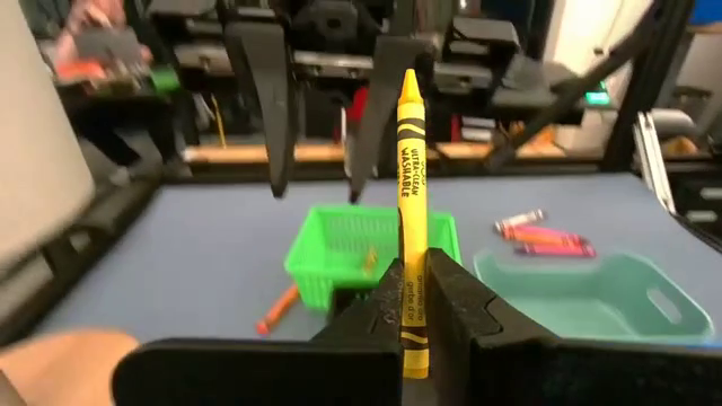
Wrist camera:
Quick one: depth of the surface at 662,152? No need to be exact.

658 mm

Quick one: depth of the yellow crayon near 412,182? No need to be exact.

107 mm

Quick one: depth of the surface at 455,173? No need to be exact.

573 mm

Quick one: depth of the surface at 320,153? No need to be exact.

669 mm

Quick one: depth of the surface at 447,302? No need to be exact.

72 mm

Quick one: depth of the surface at 404,227? No need to be exact.

105 mm

